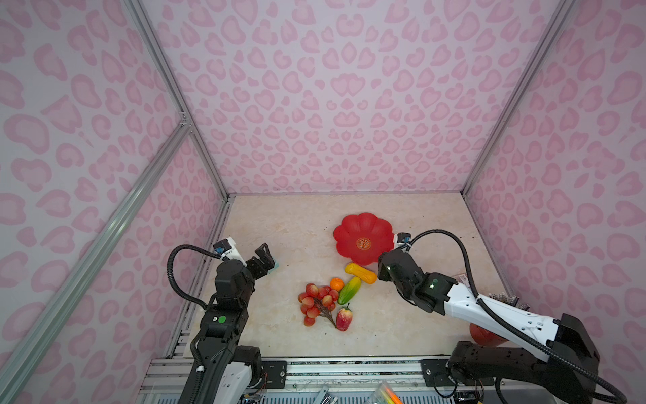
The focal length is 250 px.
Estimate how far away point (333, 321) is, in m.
0.837
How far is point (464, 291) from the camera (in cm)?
53.6
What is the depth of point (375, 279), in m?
0.925
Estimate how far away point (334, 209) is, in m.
1.180
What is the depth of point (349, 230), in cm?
107.9
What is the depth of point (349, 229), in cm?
107.3
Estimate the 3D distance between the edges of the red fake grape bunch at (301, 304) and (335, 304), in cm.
11.5
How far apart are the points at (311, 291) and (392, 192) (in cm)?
67.5
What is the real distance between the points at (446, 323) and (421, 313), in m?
0.082
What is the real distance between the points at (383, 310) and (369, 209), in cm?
47.7
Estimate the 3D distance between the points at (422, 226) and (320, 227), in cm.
45.0
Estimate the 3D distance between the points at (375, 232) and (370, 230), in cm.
2.5
